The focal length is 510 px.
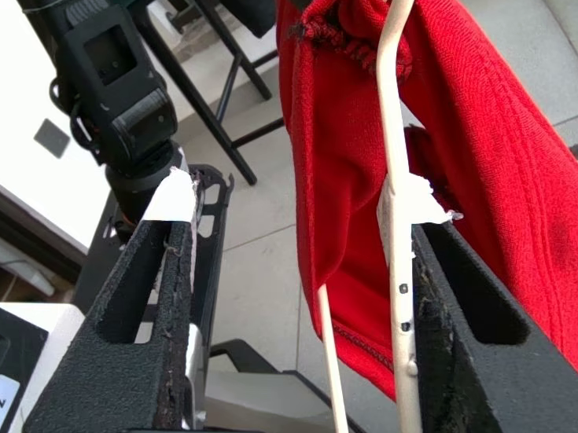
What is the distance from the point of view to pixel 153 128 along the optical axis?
19.23 inches

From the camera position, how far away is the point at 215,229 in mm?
572

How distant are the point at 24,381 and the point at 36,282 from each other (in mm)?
1487

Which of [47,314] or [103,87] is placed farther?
[103,87]

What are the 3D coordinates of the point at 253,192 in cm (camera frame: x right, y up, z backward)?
(-9.8, 6.6, -135.9)

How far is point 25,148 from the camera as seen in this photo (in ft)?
4.311

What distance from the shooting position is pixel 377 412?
2.652 ft

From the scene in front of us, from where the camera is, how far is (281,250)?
116.3cm

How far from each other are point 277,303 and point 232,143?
45.9 cm

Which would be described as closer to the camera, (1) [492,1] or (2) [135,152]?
(2) [135,152]

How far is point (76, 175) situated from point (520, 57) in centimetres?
118.5

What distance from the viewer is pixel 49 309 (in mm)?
243

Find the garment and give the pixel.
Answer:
[528,219]

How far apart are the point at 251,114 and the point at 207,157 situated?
200mm

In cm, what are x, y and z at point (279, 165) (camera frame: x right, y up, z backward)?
(-2.9, 13.8, -136.5)

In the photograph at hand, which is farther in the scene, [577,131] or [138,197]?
[577,131]

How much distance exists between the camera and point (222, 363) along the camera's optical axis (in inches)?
29.41

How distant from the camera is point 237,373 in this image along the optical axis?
69.1cm
